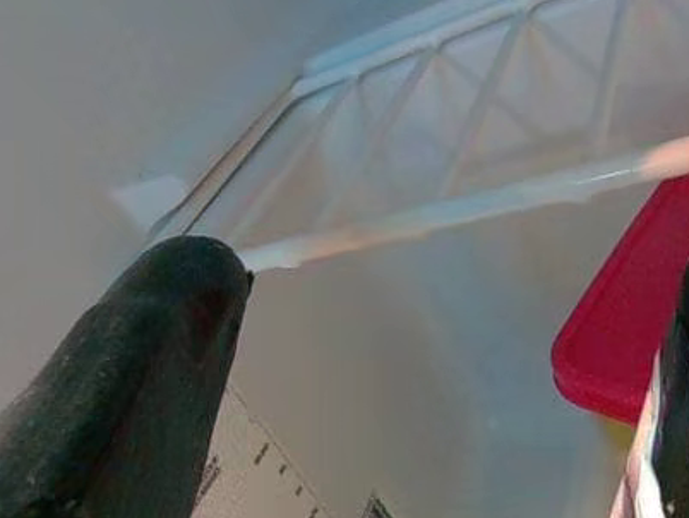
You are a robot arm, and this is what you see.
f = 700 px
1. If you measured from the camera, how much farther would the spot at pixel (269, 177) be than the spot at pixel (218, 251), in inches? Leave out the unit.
3.5
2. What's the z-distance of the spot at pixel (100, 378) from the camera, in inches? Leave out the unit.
2.7
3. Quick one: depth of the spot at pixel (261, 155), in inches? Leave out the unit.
7.7
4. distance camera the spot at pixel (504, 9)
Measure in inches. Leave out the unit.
6.9
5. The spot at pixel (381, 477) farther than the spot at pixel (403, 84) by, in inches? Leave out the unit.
2.8
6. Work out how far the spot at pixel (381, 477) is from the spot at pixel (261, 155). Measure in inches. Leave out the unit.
5.1
